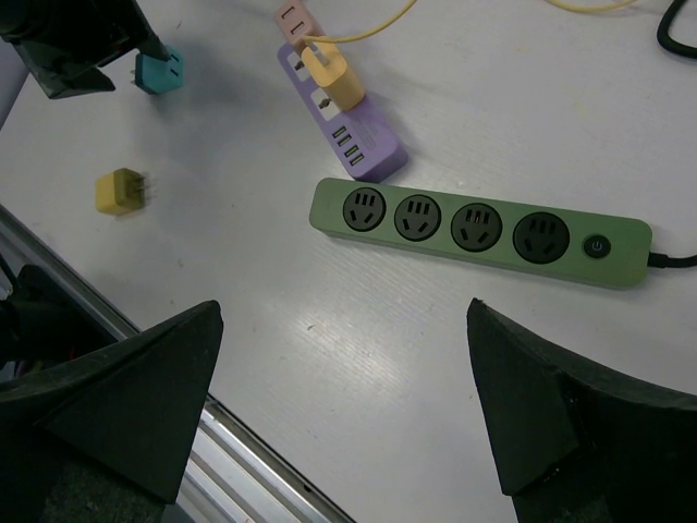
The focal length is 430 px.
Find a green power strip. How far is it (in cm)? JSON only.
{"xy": [594, 250], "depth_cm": 28.3}
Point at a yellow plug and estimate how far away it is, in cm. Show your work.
Location: (332, 75)
Endpoints: (319, 84), (347, 65)
Span in pixels = sqrt((347 - 319)^2 + (84 - 65)^2) = 34 px
Real span: about 2.5 cm
Distance = focal length * real span / span in pixels = 430 * 2.5 / 34 = 31.6 cm
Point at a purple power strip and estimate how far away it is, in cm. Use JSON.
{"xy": [368, 149], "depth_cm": 35.2}
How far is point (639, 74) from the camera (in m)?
0.32
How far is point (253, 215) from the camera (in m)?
0.42
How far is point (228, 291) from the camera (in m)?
0.42
